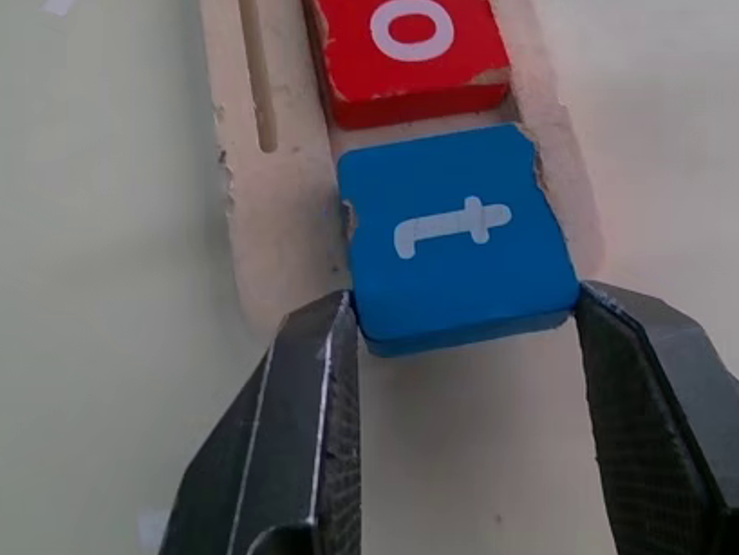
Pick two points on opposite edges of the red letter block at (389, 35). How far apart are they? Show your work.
Actual size ≈ 3.1 cm
Edges: (318, 46), (494, 20)
Size in the image = √((494 − 318)² + (46 − 20)²) = 178 px
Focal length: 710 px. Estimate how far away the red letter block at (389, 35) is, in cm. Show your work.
Depth = focal length × actual size ÷ size in the image = 710 × 3.1 ÷ 178 = 12.4 cm
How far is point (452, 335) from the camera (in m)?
0.09
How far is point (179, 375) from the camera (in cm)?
11.1
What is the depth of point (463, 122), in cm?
12.3
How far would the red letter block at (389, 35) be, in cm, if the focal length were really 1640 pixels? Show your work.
Depth = focal length × actual size ÷ size in the image = 1640 × 3.1 ÷ 178 = 28.6 cm
